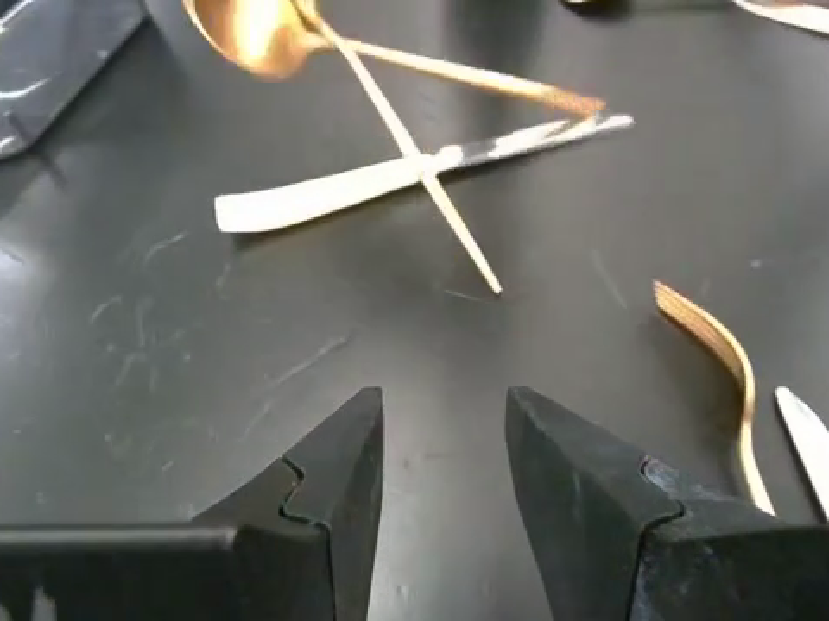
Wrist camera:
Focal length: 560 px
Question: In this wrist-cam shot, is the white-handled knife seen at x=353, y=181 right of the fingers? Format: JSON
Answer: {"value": false}

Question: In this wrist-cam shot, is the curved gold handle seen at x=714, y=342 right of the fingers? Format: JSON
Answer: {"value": true}

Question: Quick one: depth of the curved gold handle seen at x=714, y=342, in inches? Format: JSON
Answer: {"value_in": 8.4}

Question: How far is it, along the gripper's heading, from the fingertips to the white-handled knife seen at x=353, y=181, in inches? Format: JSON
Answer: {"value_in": 7.8}

